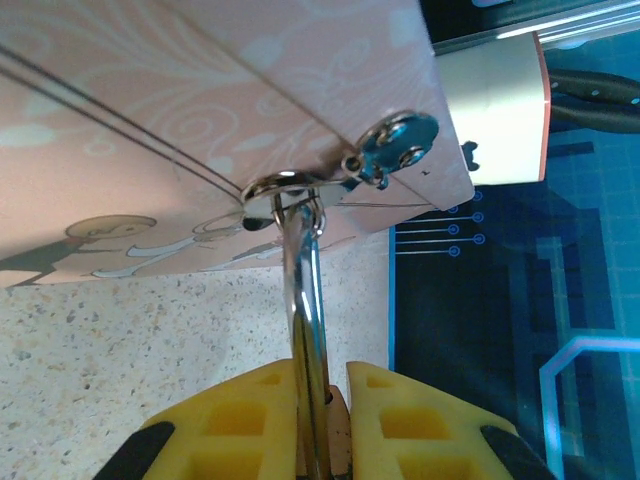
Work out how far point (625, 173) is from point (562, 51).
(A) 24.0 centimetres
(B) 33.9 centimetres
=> A
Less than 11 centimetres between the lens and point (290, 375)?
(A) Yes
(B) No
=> A
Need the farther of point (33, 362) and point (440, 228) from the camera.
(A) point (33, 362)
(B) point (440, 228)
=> B
